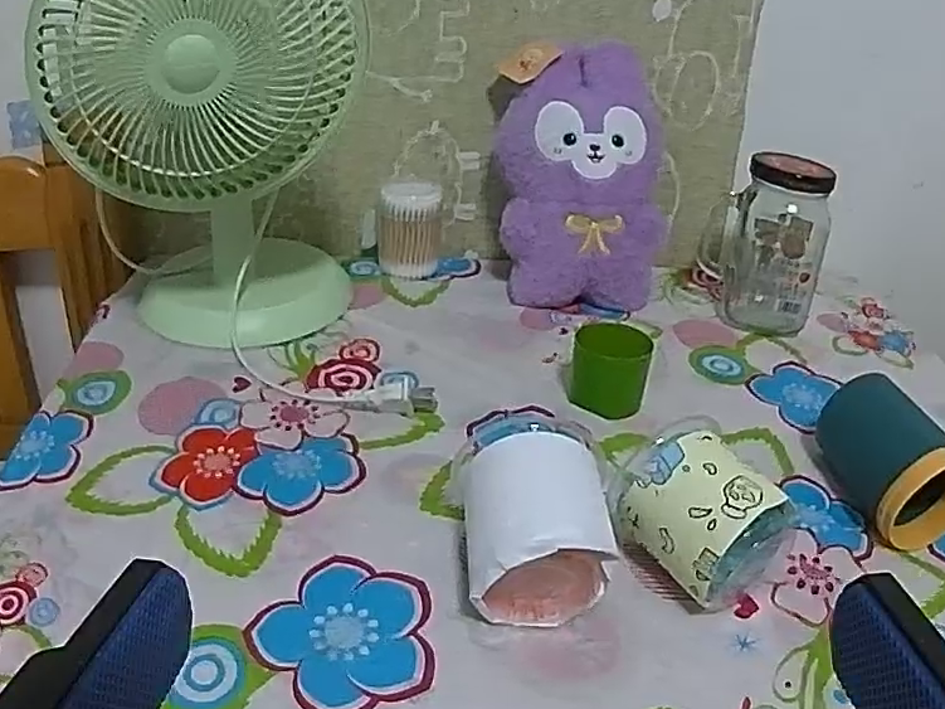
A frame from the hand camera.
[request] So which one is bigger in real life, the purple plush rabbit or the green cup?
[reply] the purple plush rabbit
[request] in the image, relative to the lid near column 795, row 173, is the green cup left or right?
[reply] left
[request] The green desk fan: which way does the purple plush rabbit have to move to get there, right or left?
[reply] left
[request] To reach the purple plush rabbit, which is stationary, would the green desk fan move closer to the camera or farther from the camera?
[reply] farther
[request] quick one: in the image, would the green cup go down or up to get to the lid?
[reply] up
